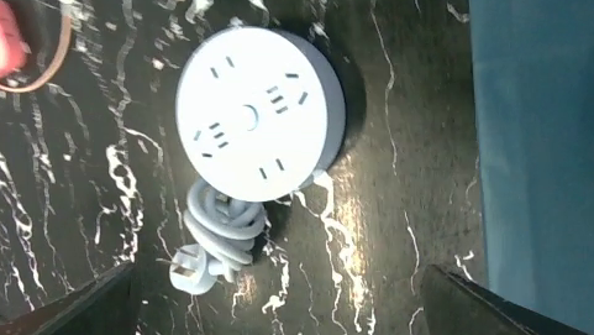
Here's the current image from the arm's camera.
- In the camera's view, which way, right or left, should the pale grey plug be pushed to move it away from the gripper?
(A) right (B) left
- (B) left
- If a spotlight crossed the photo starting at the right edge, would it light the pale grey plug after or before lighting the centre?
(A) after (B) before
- (A) after
